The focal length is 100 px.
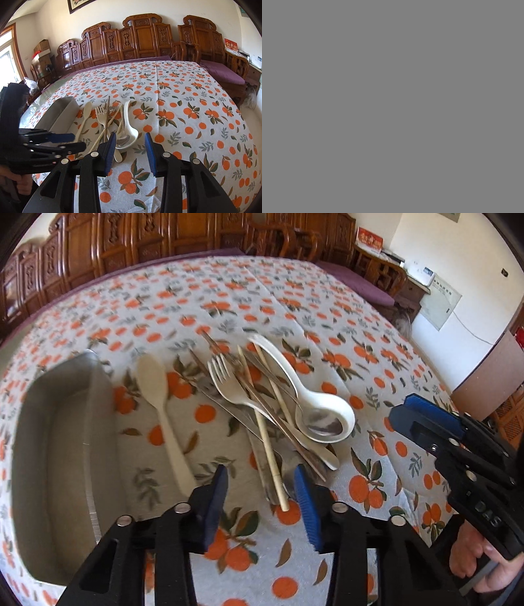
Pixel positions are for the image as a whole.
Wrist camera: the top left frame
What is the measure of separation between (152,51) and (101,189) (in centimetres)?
135.1

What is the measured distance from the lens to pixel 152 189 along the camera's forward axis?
0.12 meters

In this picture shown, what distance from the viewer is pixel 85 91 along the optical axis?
0.44 meters

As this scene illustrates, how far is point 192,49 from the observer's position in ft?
2.09

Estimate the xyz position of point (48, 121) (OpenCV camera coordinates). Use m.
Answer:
(-0.308, 0.041, 0.288)

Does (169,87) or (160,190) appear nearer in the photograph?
(160,190)

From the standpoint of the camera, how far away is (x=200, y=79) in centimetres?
35.0

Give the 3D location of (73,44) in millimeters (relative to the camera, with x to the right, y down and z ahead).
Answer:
(-991, -1148, 1252)

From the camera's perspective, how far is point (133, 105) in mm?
295

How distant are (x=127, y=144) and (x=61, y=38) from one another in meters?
2.20

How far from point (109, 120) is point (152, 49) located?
1.19 meters

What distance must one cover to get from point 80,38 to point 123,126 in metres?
1.78

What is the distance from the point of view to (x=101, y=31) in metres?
1.08

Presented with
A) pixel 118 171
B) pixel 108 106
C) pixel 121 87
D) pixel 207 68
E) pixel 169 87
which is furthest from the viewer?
pixel 207 68

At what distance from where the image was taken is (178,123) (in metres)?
0.21

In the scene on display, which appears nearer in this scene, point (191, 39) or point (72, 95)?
point (72, 95)

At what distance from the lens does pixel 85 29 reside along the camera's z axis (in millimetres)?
1078
